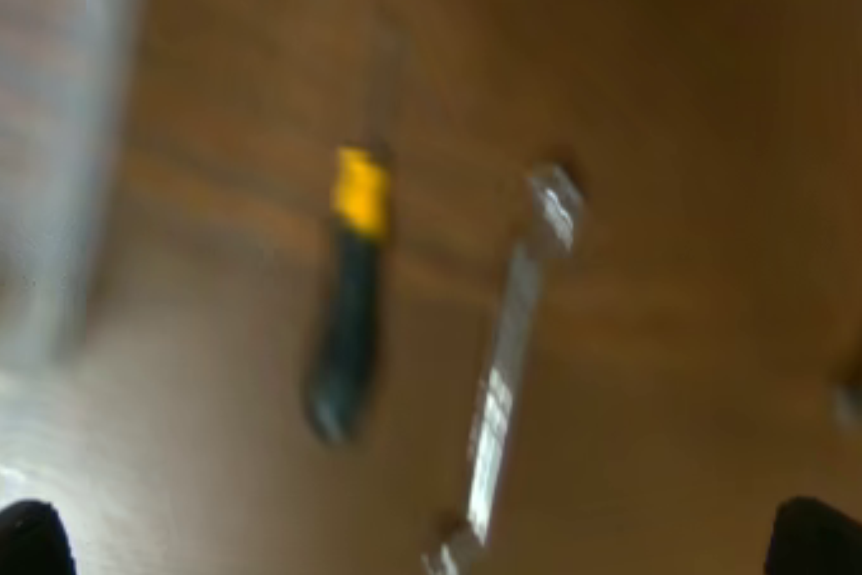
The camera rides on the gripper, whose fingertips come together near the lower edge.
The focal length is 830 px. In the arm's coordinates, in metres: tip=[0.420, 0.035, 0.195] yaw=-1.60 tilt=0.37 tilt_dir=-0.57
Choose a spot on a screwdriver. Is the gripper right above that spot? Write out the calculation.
Screwdriver: at (346, 358)
Going straight down, the gripper lands at: (292, 297)
Error right in the image ≈ 0.018 m
Error up in the image ≈ -0.019 m
Image right, in the arm's axes = (cos(yaw), sin(yaw)) = (cos(-1.60), sin(-1.60)) = (-0.029, -1.000)
Image up, in the arm's axes = (-sin(yaw), cos(yaw)) = (1.000, -0.029)
Move = error right × image right + error up × image up = 0.018 × (-0.029, -1.000) + (-0.019) × (1.000, -0.029) = (-0.020, -0.017) m
New position = tip + move = (0.420, 0.035) + (-0.020, -0.017) = (0.400, 0.018) m
Distance to move = √((-0.020)² + (-0.017)²) = 0.026 m
Lined up (within 0.02 m)? 0.026 ≥ 0.02, so no
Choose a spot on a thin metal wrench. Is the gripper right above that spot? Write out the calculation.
Thin metal wrench: at (553, 193)
Going straight down, the gripper lands at: (292, 297)
Error right in the image ≈ 0.097 m
Error up in the image ≈ 0.037 m
Image right, in the arm's axes = (cos(yaw), sin(yaw)) = (cos(-1.60), sin(-1.60)) = (-0.029, -1.000)
Image up, in the arm's axes = (-sin(yaw), cos(yaw)) = (1.000, -0.029)
Move = error right × image right + error up × image up = 0.097 × (-0.029, -1.000) + 0.037 × (1.000, -0.029) = (0.034, -0.098) m
New position = tip + move = (0.420, 0.035) + (0.034, -0.098) = (0.454, -0.063) m
Distance to move = √(0.034² + (-0.098)²) = 0.104 m
Lined up (within 0.02 m)? 0.104 ≥ 0.02, so no
